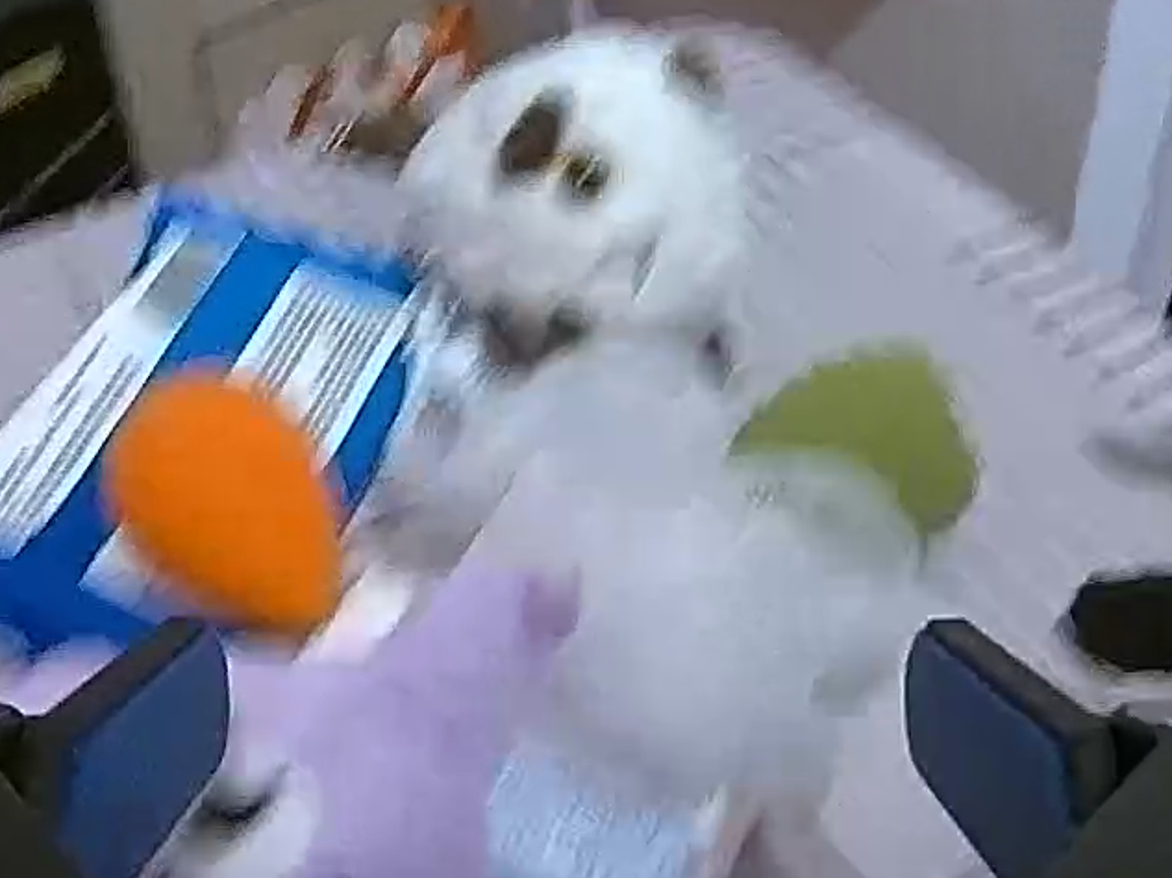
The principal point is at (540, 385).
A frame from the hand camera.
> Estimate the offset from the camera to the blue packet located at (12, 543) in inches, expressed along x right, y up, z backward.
(-4.1, -1.7, -9.8)
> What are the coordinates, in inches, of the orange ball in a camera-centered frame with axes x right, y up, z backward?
(-2.2, -1.1, -8.9)
